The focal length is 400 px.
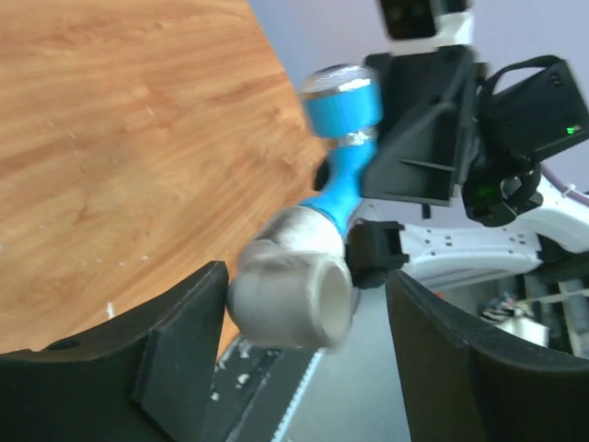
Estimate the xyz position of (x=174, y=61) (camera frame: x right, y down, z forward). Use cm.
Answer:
(-15.7, -20.9, 52.6)

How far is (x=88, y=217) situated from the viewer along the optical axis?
0.371 metres

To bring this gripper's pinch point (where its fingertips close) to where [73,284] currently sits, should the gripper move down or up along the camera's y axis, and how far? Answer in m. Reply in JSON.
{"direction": "down", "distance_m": 0.034}

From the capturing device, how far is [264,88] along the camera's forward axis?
68.1 centimetres

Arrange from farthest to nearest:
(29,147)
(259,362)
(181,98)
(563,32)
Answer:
(563,32)
(181,98)
(259,362)
(29,147)

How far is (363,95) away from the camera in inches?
7.78

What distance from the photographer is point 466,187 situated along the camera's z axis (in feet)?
1.171

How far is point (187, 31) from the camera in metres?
0.565

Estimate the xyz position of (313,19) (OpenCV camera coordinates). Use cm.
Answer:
(3.6, -38.0, 75.0)

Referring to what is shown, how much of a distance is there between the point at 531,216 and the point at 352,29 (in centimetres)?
49.3

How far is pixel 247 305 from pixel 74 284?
0.266 metres

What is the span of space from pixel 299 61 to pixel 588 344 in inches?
172.57

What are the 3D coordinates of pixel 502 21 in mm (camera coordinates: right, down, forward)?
(340, -327, 636)

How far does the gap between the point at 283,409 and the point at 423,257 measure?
10.45 inches

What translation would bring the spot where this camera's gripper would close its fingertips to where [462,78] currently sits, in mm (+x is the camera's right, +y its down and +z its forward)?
(101, -109, 96)

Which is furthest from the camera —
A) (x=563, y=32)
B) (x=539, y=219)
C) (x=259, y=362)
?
(x=563, y=32)

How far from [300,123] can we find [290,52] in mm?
165

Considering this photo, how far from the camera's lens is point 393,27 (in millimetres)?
289

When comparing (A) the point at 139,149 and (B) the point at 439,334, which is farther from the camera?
(A) the point at 139,149

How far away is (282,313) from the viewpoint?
135mm

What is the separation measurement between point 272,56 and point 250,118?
0.188 meters

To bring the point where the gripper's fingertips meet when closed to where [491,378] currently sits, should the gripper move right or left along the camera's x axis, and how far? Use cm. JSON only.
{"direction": "right", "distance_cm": 2.7}

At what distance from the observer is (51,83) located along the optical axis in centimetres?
38.2

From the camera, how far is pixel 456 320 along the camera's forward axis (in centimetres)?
9.1

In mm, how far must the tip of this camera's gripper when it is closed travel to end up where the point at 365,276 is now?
393

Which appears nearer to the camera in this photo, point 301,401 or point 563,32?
point 301,401

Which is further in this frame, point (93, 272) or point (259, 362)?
point (259, 362)
